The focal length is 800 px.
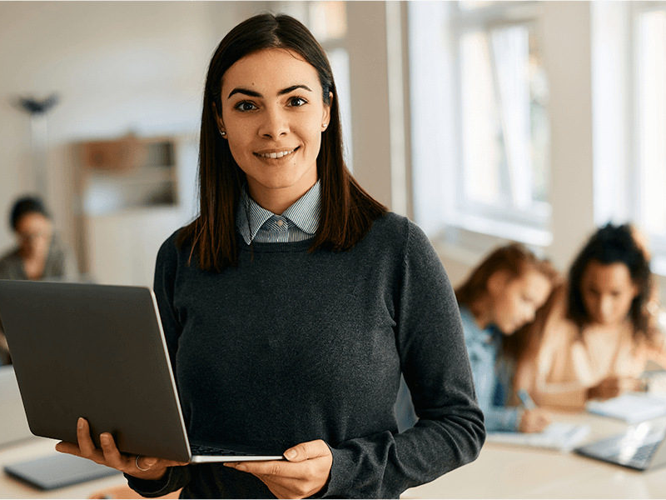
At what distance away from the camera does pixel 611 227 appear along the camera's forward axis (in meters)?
2.84

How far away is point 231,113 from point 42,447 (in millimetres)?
1545

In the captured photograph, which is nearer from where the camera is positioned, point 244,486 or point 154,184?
point 244,486

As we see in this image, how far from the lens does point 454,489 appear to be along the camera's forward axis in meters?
1.90

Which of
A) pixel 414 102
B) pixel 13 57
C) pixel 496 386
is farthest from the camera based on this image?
pixel 13 57

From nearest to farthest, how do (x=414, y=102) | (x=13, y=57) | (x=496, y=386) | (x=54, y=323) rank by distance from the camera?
(x=54, y=323)
(x=496, y=386)
(x=414, y=102)
(x=13, y=57)

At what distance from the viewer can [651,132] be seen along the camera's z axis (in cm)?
377

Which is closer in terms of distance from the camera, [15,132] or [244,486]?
[244,486]

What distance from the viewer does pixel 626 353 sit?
2762 mm

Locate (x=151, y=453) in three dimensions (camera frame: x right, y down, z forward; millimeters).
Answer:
(-221, 247, 965)

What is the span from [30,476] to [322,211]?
1.30 meters

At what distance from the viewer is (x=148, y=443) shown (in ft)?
3.16

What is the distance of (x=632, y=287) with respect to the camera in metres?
2.72

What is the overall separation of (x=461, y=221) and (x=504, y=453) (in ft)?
9.74

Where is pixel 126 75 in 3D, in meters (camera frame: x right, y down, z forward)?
(-1.82, -1.53, 7.00)

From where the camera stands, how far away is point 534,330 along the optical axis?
8.79ft

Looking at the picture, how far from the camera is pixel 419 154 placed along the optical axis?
4805 mm

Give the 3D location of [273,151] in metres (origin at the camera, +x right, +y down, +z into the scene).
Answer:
(-0.08, -0.13, 1.04)

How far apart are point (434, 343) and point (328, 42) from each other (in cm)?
136

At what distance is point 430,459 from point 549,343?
6.00 feet

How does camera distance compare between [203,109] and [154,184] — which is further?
[154,184]

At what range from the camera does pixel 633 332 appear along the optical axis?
2751mm

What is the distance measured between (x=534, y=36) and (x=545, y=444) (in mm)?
2946
